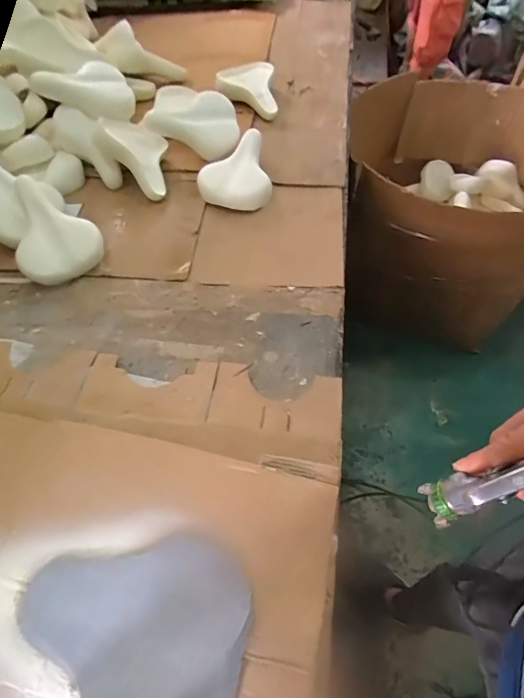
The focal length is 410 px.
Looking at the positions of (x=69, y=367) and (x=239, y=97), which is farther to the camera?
(x=239, y=97)

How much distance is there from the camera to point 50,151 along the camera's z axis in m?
1.17

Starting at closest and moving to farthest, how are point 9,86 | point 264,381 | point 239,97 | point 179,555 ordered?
1. point 179,555
2. point 264,381
3. point 9,86
4. point 239,97

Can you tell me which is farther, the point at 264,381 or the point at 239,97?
the point at 239,97

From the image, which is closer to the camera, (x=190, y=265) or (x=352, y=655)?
(x=190, y=265)

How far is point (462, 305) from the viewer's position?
1518mm

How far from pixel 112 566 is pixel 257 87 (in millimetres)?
1404

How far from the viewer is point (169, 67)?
143.9cm

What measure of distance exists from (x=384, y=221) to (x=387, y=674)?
134.9 centimetres

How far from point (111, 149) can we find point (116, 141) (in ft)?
0.10

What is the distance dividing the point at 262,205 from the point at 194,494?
77.4 centimetres

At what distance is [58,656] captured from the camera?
21.20 inches

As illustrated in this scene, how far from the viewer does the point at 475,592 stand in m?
0.49

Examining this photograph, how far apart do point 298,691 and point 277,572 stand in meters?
0.13

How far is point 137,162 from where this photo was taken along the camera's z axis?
1.08 m

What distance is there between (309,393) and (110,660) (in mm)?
478

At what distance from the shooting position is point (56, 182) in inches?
45.75

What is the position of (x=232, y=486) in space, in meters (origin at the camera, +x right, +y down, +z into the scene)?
(-0.046, 0.214, 0.631)

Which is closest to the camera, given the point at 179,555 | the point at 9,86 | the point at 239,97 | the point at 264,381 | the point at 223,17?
the point at 179,555

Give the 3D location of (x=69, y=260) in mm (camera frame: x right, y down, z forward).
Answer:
(-447, -206, 941)

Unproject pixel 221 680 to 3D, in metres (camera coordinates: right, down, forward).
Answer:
(-0.050, 0.418, 0.511)

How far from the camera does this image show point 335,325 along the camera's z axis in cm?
86.8

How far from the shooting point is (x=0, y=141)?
1.14m
